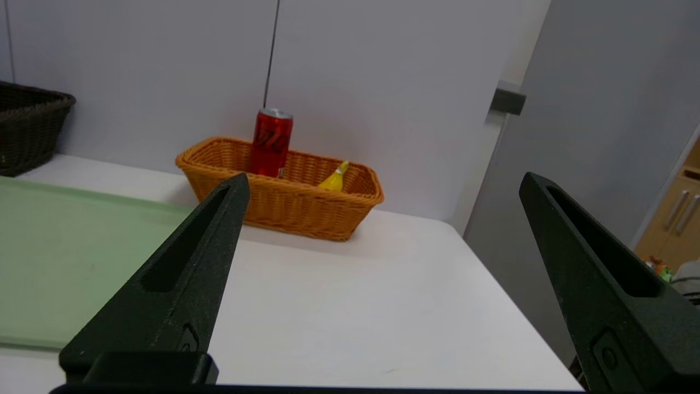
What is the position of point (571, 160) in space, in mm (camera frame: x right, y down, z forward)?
(701, -125, 1132)

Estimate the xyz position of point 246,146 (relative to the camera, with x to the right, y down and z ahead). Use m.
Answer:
(-0.185, -0.093, 0.619)

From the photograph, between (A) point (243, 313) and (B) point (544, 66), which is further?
(B) point (544, 66)

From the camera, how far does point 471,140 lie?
667mm

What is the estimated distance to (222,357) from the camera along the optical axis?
0.291 metres

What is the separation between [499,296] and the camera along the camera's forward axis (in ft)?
1.599

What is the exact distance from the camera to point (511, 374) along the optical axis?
1.148 feet

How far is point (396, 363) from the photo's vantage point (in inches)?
12.93

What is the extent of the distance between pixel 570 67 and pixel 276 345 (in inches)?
48.98

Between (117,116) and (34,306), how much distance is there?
0.420 metres

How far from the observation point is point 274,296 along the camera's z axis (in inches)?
14.84

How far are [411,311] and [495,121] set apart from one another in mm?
853

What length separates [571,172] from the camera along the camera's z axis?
44.51 inches

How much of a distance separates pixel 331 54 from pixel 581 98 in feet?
3.009

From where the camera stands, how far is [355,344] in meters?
0.339

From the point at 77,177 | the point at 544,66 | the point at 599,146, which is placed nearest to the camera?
the point at 77,177

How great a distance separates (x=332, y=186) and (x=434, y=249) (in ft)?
0.638

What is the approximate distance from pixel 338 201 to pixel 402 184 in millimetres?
240

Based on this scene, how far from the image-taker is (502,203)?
1.248m

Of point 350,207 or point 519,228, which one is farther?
point 519,228

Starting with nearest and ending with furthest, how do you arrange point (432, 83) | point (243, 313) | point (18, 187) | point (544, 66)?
point (243, 313) → point (18, 187) → point (432, 83) → point (544, 66)

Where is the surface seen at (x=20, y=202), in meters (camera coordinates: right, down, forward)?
(-0.397, 0.003, 0.420)
